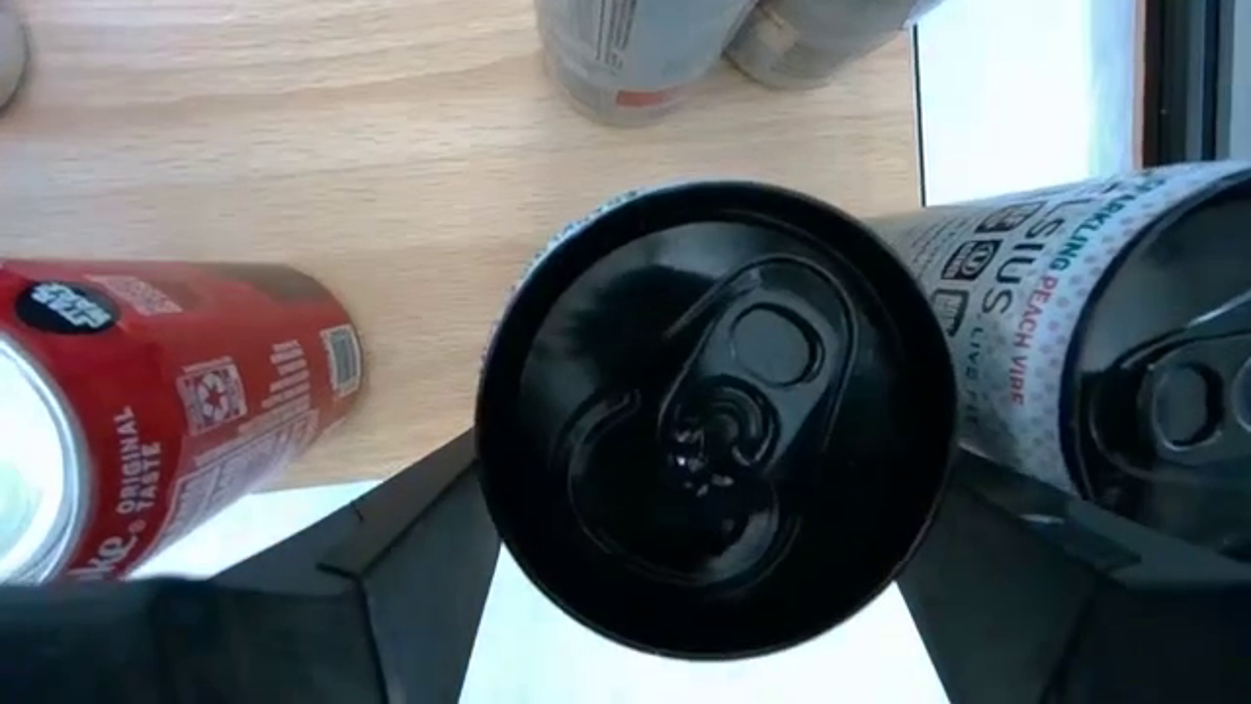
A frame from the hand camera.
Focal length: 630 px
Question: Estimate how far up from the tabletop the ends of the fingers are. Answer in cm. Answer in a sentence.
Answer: The drop is 11.4 cm.

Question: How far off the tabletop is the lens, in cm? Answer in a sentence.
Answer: It's 22.0 cm up.

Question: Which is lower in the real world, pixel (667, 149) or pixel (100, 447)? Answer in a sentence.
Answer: Pixel (667, 149) is lower.

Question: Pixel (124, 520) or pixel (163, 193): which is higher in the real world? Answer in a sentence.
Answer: It's pixel (124, 520).

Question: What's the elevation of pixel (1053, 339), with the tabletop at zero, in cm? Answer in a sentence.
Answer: It's 13.8 cm up.

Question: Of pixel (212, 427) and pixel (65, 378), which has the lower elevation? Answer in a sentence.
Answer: Pixel (212, 427) is lower.

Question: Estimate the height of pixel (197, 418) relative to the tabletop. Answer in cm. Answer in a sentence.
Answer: It's 9.9 cm up.

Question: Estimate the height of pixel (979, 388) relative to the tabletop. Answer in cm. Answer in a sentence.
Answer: Its height is 12.5 cm.

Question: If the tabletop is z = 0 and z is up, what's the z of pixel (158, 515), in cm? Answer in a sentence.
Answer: Its height is 10.7 cm.

